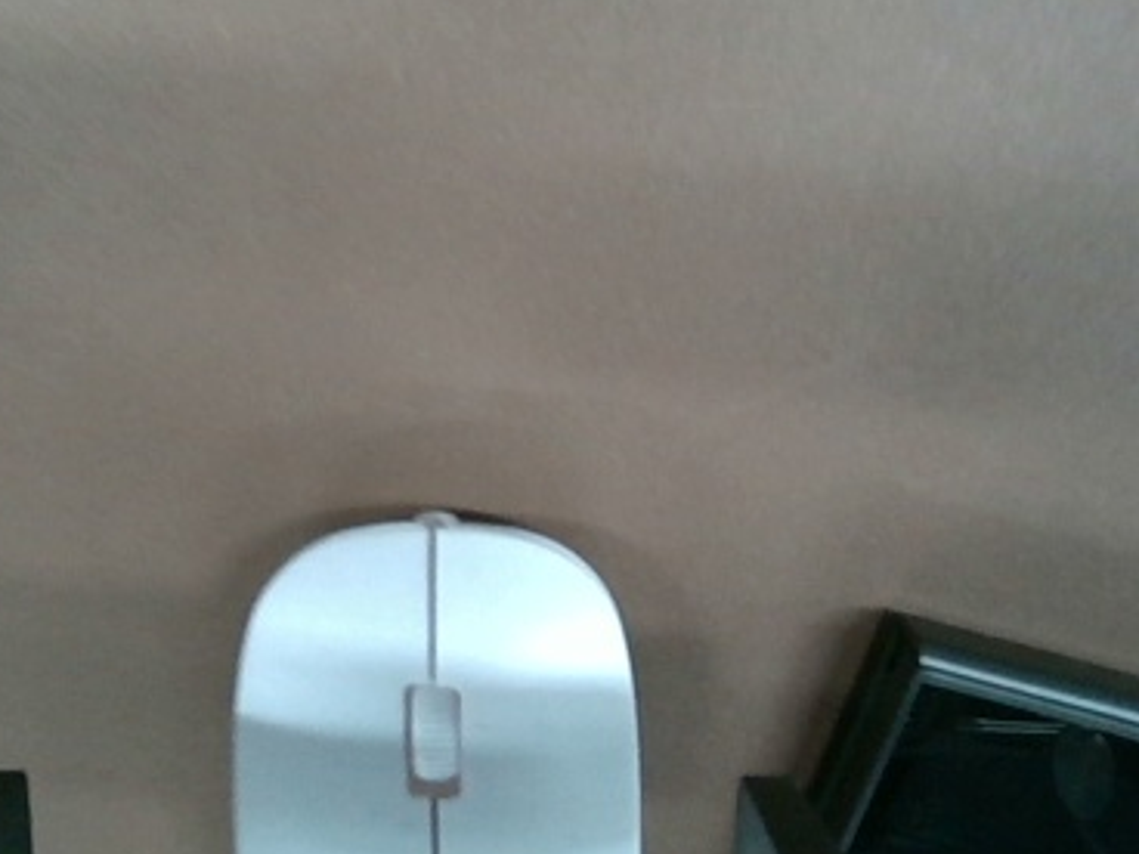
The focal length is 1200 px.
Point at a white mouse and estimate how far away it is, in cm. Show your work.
Position in the image: (437, 747)
Edge pixels: (236, 816), (639, 816)
Apparent span = 639 - 236 = 403 px
Real span ≈ 5.5 cm
Depth = focal length · real span / apparent span = 1200 · 5.5 / 403 = 16.4 cm
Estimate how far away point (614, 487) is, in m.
0.172
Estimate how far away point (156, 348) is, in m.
0.169
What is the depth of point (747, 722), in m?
0.181
